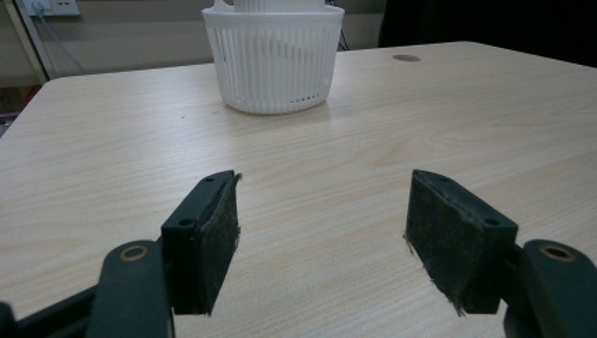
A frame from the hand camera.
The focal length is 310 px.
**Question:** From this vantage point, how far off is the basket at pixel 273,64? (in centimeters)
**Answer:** 29 cm

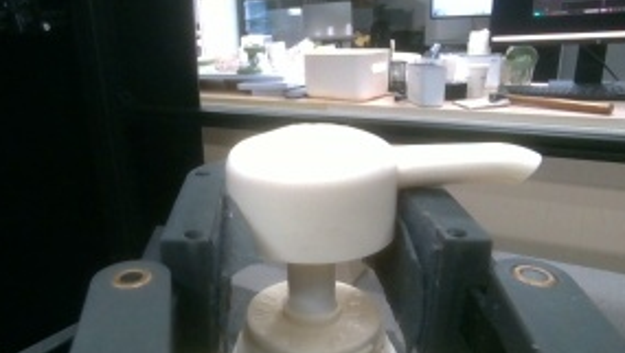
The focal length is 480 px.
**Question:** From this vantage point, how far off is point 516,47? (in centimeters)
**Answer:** 169 cm

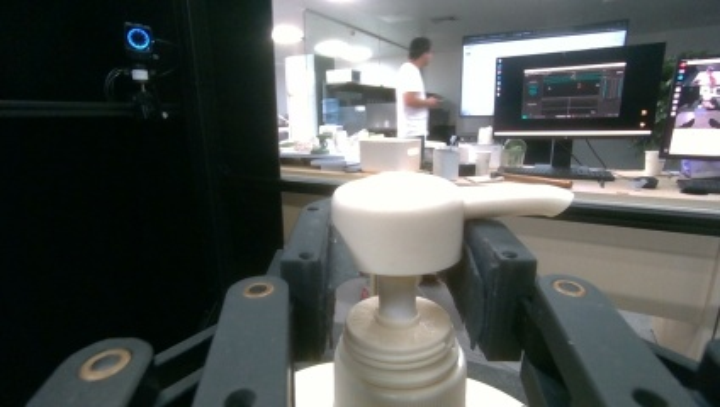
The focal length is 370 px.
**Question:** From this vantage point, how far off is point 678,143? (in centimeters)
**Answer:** 140 cm

